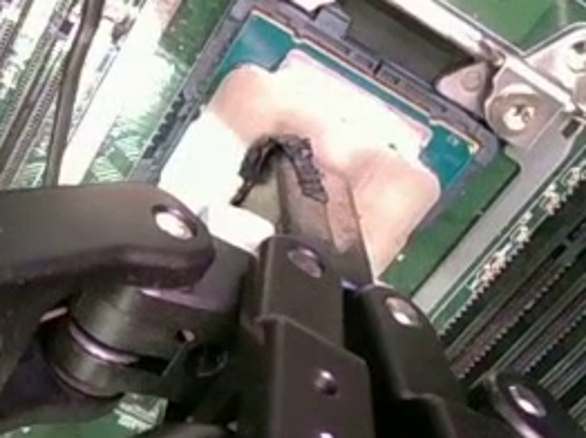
### the depth at the cpu at 358,117 (centimetres)?
15.0 cm or so.

### Find which of the surface at 430,271 and the surface at 218,392 lies farther from the camera.
The surface at 430,271 is deeper.

### From this vantage point, how far off is the surface at 36,86 (centimetres)?
15.0 cm from the camera.

